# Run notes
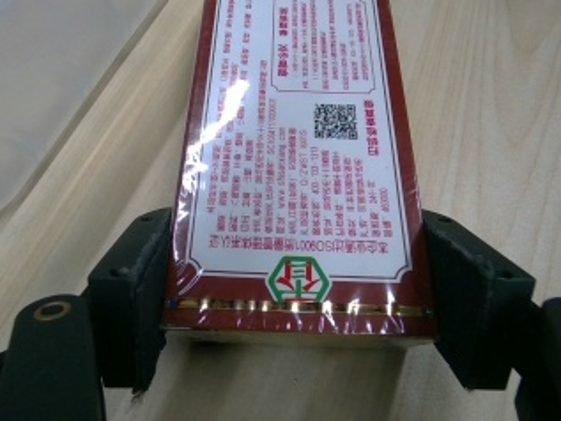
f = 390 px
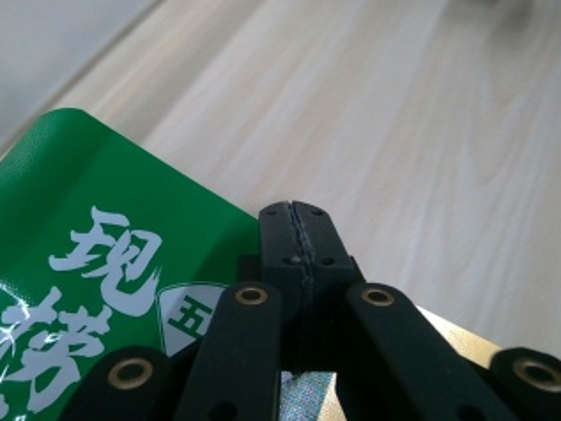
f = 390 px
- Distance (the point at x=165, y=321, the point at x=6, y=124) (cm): 8
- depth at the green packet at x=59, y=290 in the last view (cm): 8
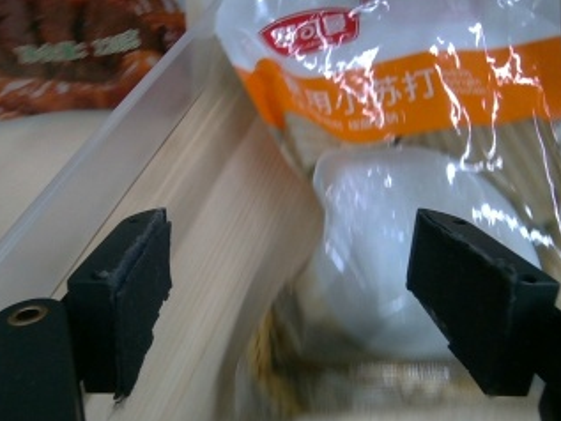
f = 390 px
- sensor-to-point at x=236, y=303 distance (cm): 14
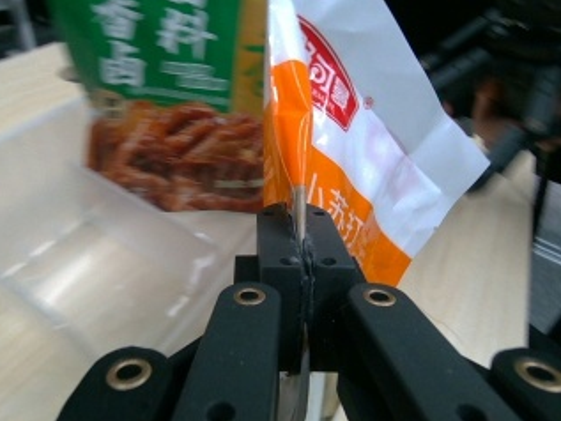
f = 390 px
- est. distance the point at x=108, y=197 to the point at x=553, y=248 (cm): 170
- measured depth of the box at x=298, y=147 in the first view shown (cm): 9
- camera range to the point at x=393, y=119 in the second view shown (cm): 15
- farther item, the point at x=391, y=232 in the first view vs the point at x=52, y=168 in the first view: point at x=52, y=168 in the first view
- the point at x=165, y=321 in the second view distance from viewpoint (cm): 8
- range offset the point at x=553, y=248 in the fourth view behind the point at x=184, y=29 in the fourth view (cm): 129
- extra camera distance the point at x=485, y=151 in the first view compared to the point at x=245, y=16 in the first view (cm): 3
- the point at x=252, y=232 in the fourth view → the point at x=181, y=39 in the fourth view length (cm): 16
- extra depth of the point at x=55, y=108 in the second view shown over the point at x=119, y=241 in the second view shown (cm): 3
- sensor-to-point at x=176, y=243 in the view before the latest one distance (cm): 15
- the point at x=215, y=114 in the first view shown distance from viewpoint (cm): 9
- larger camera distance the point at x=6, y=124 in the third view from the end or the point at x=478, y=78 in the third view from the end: point at x=478, y=78 in the third view from the end
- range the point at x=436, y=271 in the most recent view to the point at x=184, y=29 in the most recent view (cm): 26
